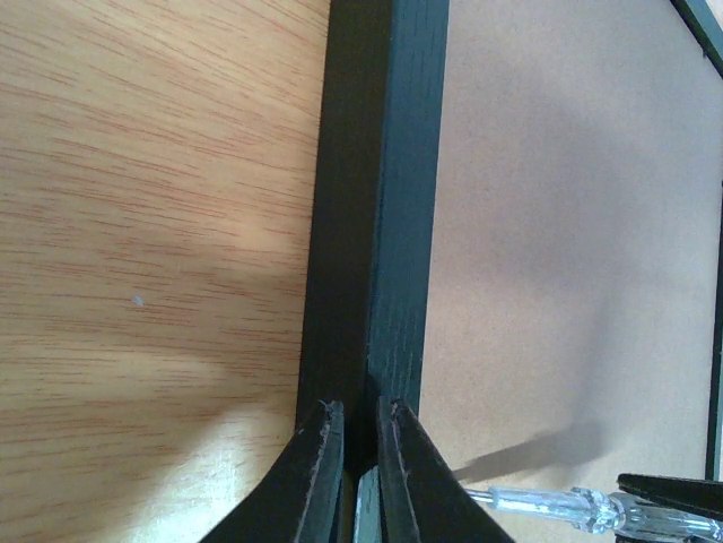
<question>Which object has the greater depth, the surface at (510, 115) or the surface at (302, 322)?</question>
<answer>surface at (510, 115)</answer>
<question>What's the additional depth of the surface at (254, 442) compared with the surface at (27, 387)? In centimeters, please.</question>
<answer>2.9</answer>
<question>Say which is nearer to the lens: the surface at (445, 22) or the surface at (35, 448).</question>
<answer>surface at (35, 448)</answer>
<question>depth from camera for the surface at (128, 222)
In centimeters, please.</question>
<answer>8.5</answer>
<question>What's the as-the-crow-flies distance from the surface at (510, 115) to the surface at (254, 442)? In centimeters, please.</question>
<answer>13.1</answer>
